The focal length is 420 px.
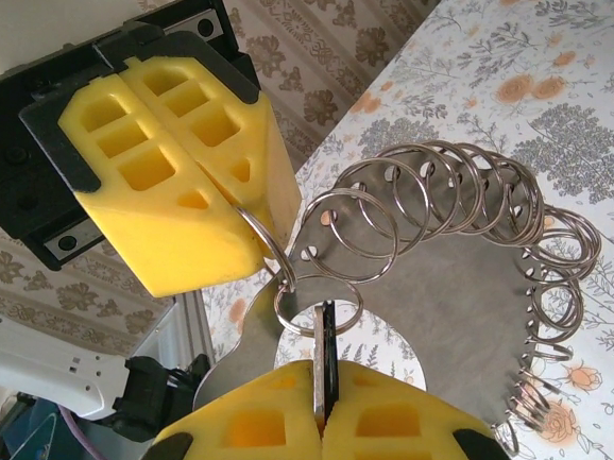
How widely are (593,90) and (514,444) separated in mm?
336

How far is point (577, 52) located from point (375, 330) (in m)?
0.369

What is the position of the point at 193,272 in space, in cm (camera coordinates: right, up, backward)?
(-2.6, -1.0, -9.7)

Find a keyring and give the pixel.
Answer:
[274,249]

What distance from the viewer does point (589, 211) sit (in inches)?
13.62

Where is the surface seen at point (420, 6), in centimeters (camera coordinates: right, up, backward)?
(20.4, 40.2, -73.3)

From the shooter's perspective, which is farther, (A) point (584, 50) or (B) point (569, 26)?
(B) point (569, 26)

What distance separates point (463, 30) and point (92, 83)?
2.026ft

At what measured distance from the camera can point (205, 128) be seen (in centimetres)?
10.1

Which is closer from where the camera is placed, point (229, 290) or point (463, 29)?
point (463, 29)

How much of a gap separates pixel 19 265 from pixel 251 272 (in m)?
0.803

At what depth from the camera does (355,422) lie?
0.217 feet

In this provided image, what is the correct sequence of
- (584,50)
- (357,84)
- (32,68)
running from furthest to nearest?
(357,84)
(584,50)
(32,68)

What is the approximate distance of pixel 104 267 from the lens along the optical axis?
0.782 m

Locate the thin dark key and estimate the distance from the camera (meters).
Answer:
(326, 337), 0.078 meters

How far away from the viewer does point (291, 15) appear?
673 millimetres

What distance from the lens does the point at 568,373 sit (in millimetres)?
302

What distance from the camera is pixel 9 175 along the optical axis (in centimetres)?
12.4

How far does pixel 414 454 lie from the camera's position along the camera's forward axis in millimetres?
58
